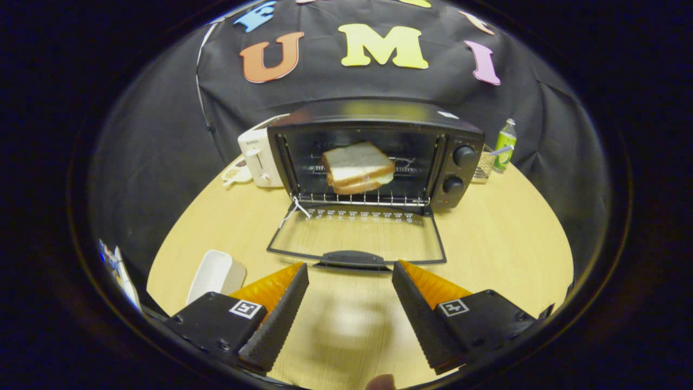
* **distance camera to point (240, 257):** 24.8 cm.
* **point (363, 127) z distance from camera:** 21.8 cm.
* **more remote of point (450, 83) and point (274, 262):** Point (450, 83).
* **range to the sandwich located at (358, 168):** 26.2 cm.
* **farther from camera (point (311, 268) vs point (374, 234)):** Point (374, 234).
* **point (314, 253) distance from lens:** 26.1 cm.
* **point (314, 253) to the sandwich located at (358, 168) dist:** 16.8 cm.
